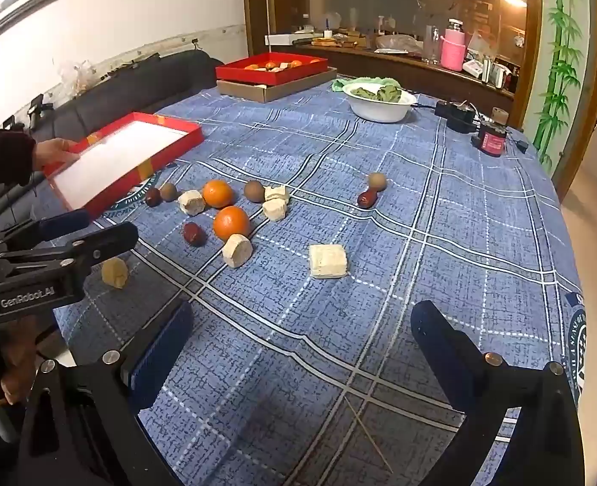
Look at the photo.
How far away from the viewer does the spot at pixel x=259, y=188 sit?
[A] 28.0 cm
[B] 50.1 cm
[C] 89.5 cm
[A]
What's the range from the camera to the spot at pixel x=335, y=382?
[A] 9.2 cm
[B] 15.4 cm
[B]
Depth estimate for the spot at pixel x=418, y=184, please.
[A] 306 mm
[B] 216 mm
[A]
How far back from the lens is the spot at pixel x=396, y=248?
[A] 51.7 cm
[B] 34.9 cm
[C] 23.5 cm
[C]
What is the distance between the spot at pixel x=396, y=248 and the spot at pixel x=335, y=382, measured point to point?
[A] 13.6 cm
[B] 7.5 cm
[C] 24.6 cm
[A]
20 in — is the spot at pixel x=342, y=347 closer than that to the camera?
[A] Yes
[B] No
[A]
